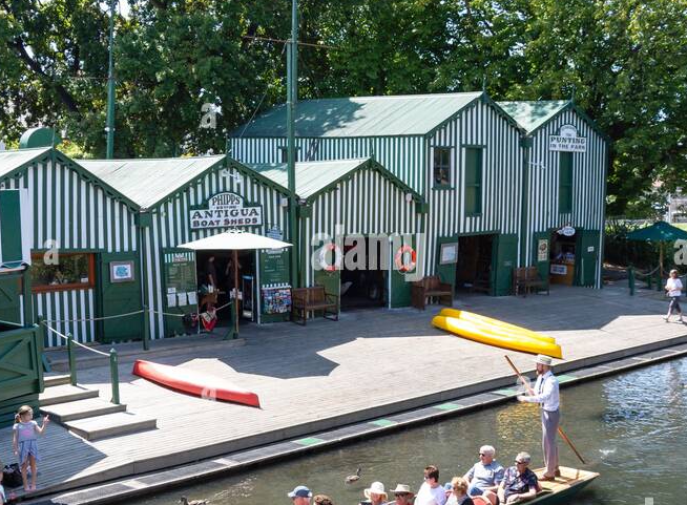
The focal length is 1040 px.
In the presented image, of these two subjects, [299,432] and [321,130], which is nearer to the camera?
[299,432]

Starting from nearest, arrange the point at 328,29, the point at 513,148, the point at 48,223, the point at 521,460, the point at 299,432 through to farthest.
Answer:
the point at 521,460, the point at 299,432, the point at 48,223, the point at 513,148, the point at 328,29

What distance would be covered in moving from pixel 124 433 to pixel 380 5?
31.7m

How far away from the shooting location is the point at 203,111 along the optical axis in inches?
1710

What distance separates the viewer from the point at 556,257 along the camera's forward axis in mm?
43810

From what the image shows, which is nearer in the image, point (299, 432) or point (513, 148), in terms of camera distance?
point (299, 432)

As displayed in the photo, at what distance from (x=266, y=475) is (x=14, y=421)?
5171mm

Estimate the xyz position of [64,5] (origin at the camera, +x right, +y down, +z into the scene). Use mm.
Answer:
(-11629, -10278, 44237)

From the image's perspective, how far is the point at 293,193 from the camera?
31603 mm

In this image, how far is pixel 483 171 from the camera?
125ft

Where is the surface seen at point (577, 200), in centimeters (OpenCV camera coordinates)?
(958, -214, 4253)

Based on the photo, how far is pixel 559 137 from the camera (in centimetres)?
4111

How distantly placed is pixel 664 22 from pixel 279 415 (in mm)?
27975

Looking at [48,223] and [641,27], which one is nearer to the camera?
[48,223]

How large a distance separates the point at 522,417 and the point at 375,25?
95.1ft

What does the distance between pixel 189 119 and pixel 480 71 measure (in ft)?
45.2

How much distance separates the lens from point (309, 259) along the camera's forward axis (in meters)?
32.5

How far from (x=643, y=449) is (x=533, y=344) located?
27.0 ft

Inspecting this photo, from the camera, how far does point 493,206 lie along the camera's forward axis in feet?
127

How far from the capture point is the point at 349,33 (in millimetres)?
49941

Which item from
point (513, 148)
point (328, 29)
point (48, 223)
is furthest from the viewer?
point (328, 29)

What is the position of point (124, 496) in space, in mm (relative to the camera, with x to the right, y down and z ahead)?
(-3728, 4153, 17616)

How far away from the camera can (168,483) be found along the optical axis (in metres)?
18.2
